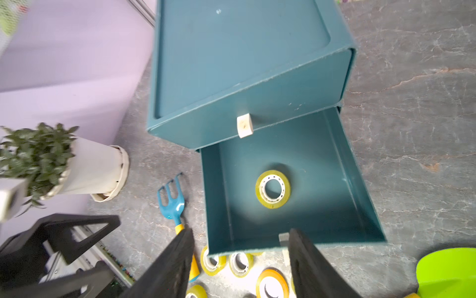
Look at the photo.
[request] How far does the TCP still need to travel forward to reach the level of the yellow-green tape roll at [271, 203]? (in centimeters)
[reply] 10.8 centimetres
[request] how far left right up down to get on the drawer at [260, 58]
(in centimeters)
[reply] right by 1.6 centimetres, then up by 8.6 centimetres
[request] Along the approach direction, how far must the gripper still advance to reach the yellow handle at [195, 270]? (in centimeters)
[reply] 12.9 centimetres
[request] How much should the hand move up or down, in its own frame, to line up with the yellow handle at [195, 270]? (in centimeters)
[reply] down by 26.7 centimetres
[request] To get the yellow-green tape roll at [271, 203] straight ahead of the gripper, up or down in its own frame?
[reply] down
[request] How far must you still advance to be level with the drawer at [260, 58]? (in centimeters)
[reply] 8.4 centimetres
